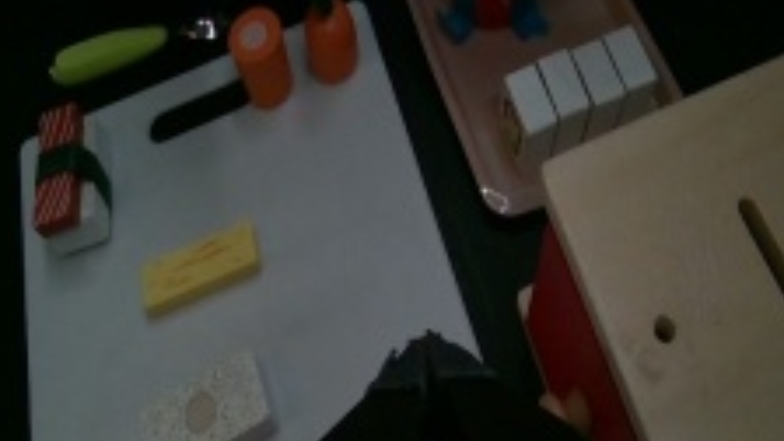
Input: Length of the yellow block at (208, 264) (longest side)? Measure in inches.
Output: Around 3.0in
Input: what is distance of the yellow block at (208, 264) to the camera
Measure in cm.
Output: Around 35.1cm
